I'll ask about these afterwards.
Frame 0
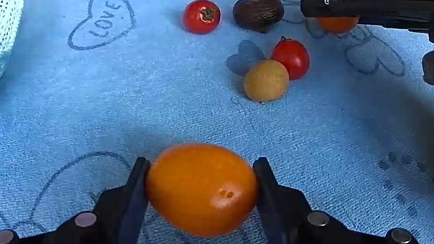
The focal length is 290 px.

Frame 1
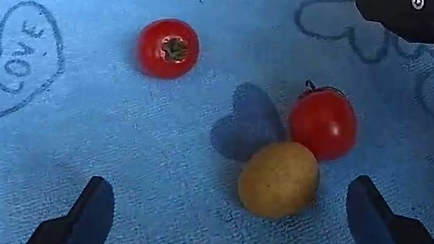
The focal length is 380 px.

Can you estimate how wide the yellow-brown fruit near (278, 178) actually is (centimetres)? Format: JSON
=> {"result_cm": 2.8}
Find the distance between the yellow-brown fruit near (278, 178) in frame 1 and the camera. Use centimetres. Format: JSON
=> {"result_cm": 12.1}
